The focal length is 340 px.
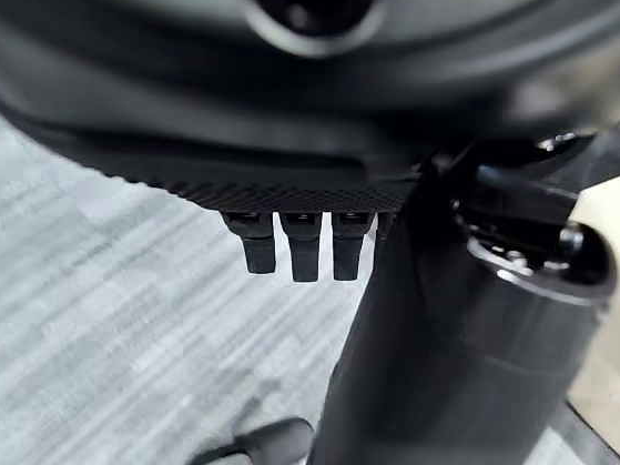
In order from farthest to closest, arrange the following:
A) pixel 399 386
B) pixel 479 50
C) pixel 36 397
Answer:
1. pixel 36 397
2. pixel 399 386
3. pixel 479 50

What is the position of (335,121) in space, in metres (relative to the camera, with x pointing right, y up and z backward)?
(0.004, 0.019, -0.058)

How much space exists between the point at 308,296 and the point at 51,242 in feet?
1.506

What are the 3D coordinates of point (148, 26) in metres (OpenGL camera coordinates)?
(-0.022, 0.029, -0.051)

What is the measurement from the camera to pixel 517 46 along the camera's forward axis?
48 mm

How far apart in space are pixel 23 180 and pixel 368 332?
78.7cm

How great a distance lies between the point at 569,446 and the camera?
664 mm

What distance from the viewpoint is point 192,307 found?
620mm

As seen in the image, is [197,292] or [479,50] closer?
[479,50]

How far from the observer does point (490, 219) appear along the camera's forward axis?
2.34 inches

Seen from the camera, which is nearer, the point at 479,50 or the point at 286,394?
the point at 479,50

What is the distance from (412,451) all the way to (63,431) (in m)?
0.671

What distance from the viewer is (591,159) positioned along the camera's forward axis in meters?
0.058

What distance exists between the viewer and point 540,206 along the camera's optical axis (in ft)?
0.186

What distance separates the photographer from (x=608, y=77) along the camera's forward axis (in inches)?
1.99

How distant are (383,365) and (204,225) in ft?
2.072

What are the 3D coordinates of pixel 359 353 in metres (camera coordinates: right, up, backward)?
(0.012, -0.029, -0.079)

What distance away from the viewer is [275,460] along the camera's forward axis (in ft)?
1.790

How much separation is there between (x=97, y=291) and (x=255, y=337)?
28.1 centimetres

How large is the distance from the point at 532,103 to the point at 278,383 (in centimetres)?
63.3

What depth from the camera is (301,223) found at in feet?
0.404

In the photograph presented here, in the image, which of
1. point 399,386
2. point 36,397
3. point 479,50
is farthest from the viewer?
point 36,397

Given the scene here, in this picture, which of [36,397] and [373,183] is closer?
[373,183]
